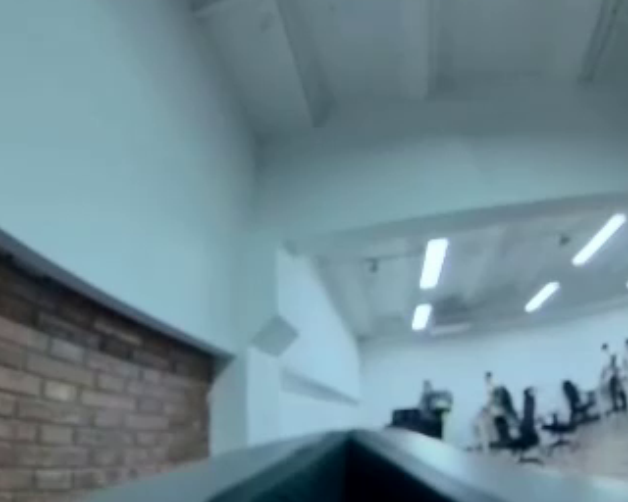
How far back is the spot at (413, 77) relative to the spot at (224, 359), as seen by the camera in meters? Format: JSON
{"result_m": 0.68}
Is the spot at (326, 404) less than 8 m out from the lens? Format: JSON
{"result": true}
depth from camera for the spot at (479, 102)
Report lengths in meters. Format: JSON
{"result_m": 2.08}
